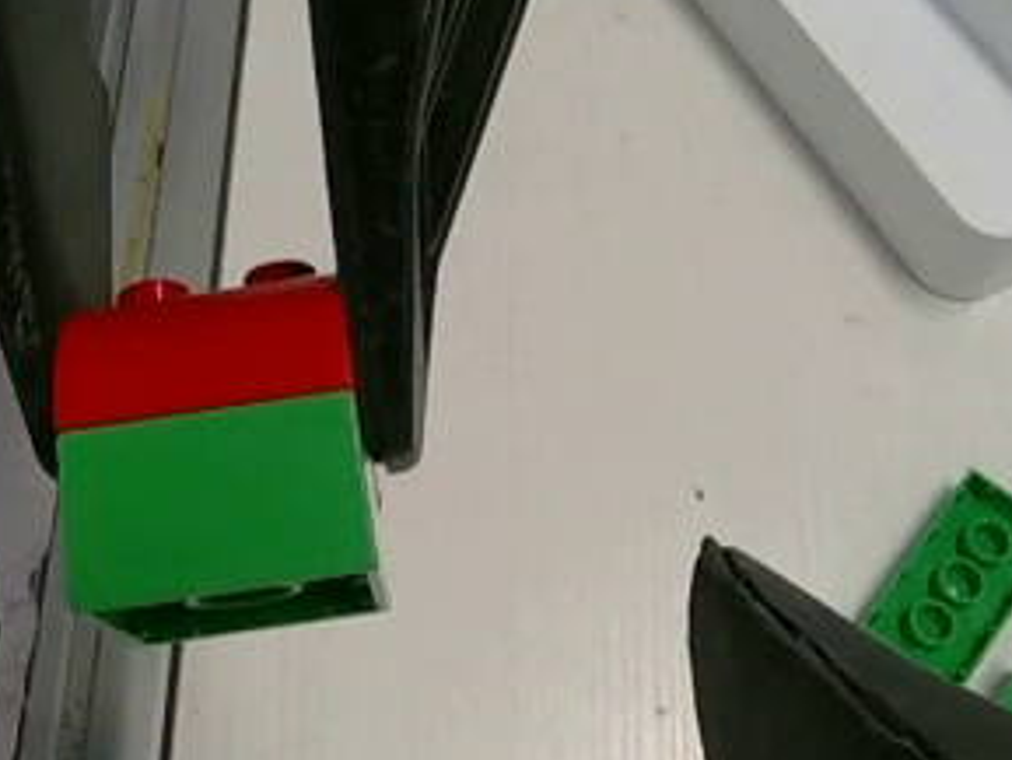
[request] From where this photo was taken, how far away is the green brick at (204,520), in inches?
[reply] That's 5.6 inches.
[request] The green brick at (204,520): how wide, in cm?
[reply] It's about 3.2 centimeters across.
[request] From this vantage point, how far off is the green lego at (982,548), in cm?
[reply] Roughly 39.6 centimeters from the viewpoint.
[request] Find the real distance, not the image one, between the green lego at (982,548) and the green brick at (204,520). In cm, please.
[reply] Around 31.8 centimeters, point to point.
